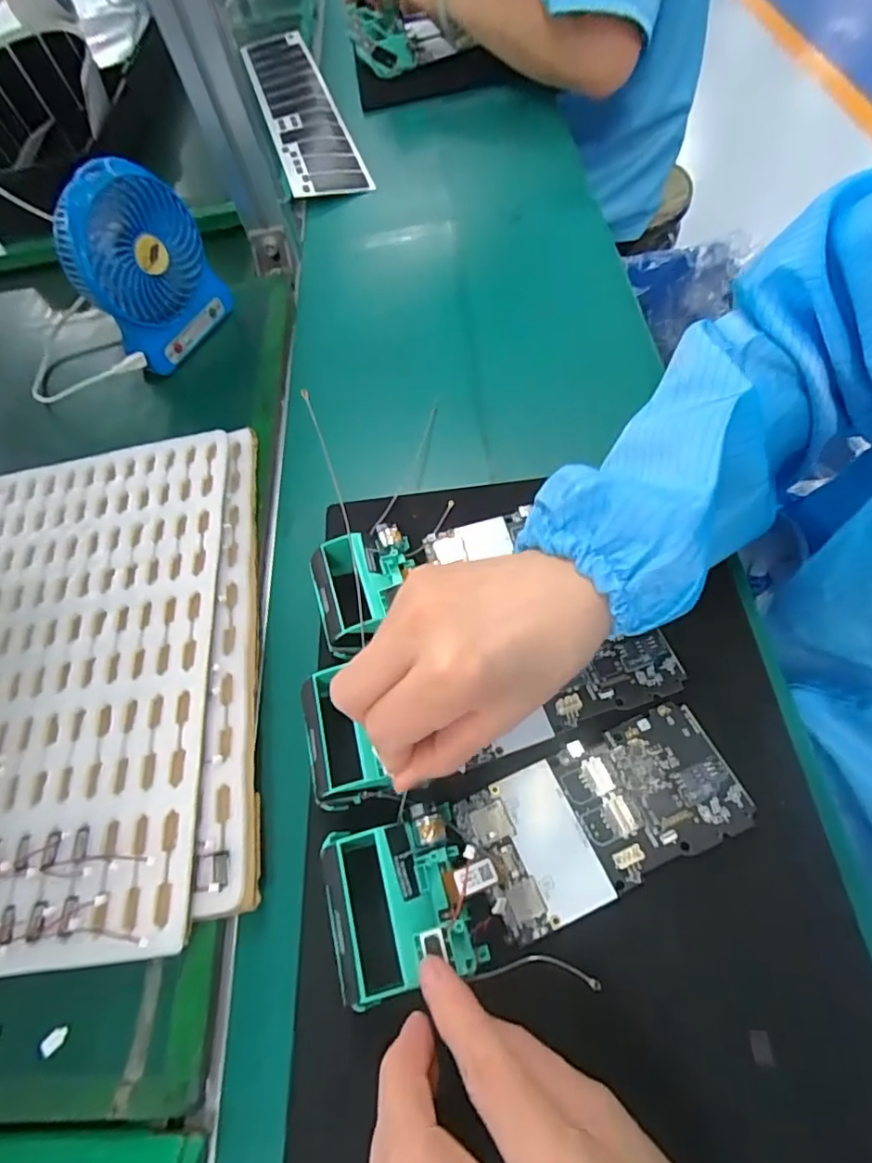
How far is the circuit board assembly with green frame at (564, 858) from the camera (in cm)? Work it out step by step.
Endpoints: (332, 943), (738, 779)
Physical span ≈ 20.5 cm
Span in the image = √((738 − 332)² + (943 − 779)²) = 438 px
Focal length ≈ 570 px
Distance from the camera = focal length × physical span / span in the image = 570 × 20.5 / 438 = 26.7 cm
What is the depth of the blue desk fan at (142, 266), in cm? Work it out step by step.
Endpoints: (73, 176), (206, 339)
Physical span ≈ 17.0 cm
Span in the image = √((206 − 73)² + (339 − 176)²) = 210 px
Distance from the camera = focal length × physical span / span in the image = 570 × 17.0 / 210 = 46.1 cm
